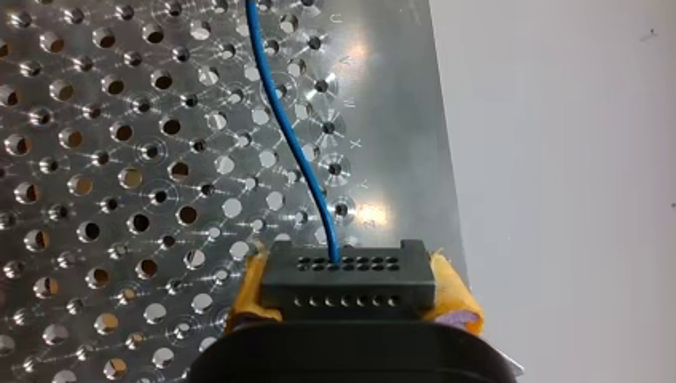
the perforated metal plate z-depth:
210 mm
